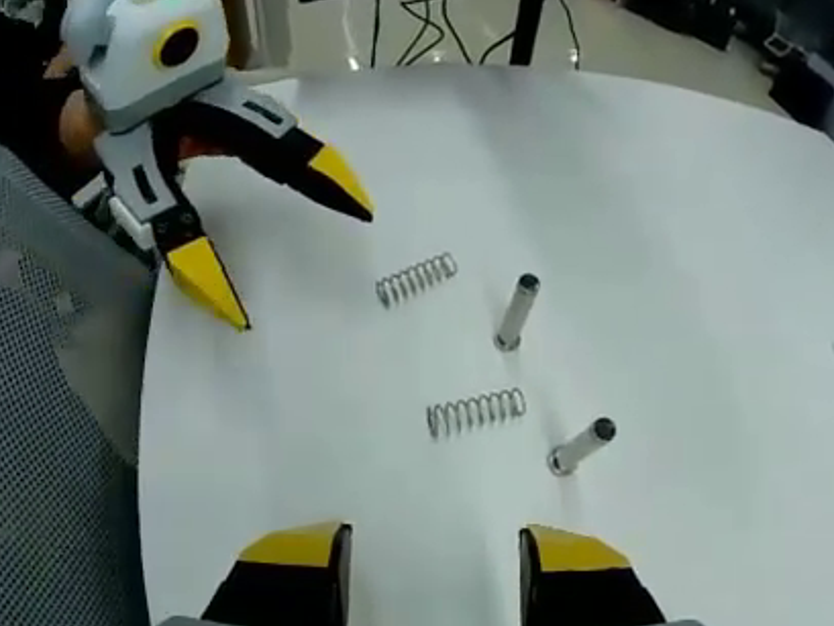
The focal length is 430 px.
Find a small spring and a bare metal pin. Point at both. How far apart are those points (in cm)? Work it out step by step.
Small spring: pixel (494, 406), depth ≈ 24.0 cm
Bare metal pin: pixel (561, 461), depth ≈ 21.4 cm
Gap across the image ≈ 4.2 cm
Depth gap = 24.0 - 21.4 = 2.6 cm
Total distance = √(gap across the image² + depth gap²) = √(4.2² + 2.6²) = 4.9 cm
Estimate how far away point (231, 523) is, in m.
0.20
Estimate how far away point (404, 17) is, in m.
2.35
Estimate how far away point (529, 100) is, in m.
0.41
